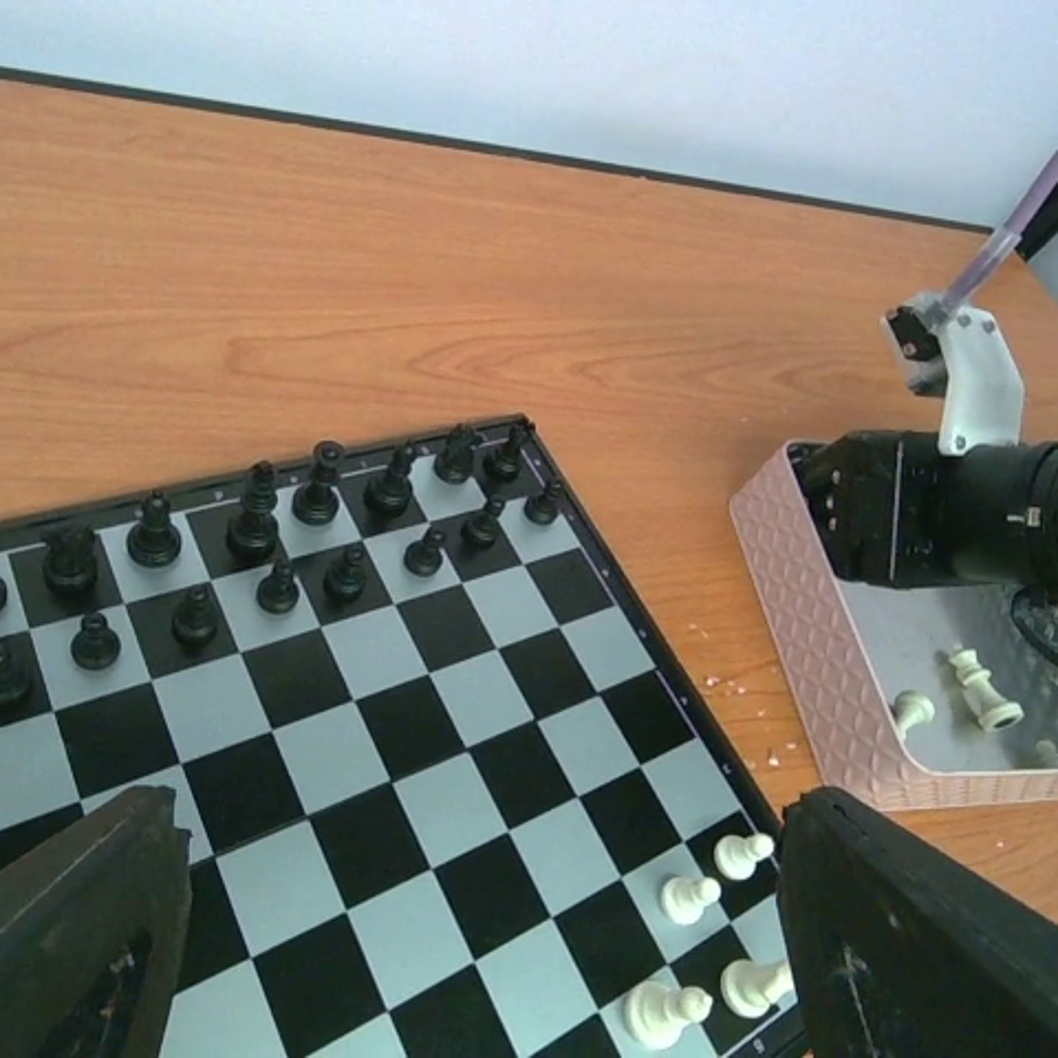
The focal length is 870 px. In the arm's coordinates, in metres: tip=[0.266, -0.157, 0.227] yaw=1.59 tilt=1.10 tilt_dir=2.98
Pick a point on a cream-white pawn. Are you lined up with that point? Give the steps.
Cream-white pawn: at (660, 1012)
Going straight down, the gripper lands at: (262, 1044)
Offset right in the image: about 0.122 m
Offset up in the image: about 0.012 m
Image right, in the arm's axes = (cos(yaw), sin(yaw)) = (cos(1.59), sin(1.59)) = (-0.019, 1.000)
Image up, in the arm's axes = (-sin(yaw), cos(yaw)) = (-1.000, -0.019)
Move = offset right * image right + offset up * image up = 0.122 * (-0.019, 1.000) + 0.012 * (-1.000, -0.019) = (-0.014, 0.122) m
New position = tip + move = (0.266, -0.157) + (-0.014, 0.122) = (0.252, -0.035) m
Distance to move = sqrt((-0.014)^2 + 0.122^2) = 0.123 m
Lined up (within 0.02 m)? 0.123 >= 0.02, so no
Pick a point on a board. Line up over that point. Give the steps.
Board: at (448, 776)
Going straight down, the gripper lands at: (262, 1044)
Offset right in the image: about 0.054 m
Offset up in the image: about 0.085 m
Image right, in the arm's axes = (cos(yaw), sin(yaw)) = (cos(1.59), sin(1.59)) = (-0.019, 1.000)
Image up, in the arm's axes = (-sin(yaw), cos(yaw)) = (-1.000, -0.019)
Move = offset right * image right + offset up * image up = 0.054 * (-0.019, 1.000) + 0.085 * (-1.000, -0.019) = (-0.086, 0.052) m
New position = tip + move = (0.266, -0.157) + (-0.086, 0.052) = (0.180, -0.105) m
Distance to move = sqrt((-0.086)^2 + 0.052^2) = 0.100 m
Lined up before moving (within 0.02 m)? 0.100 >= 0.02, so no
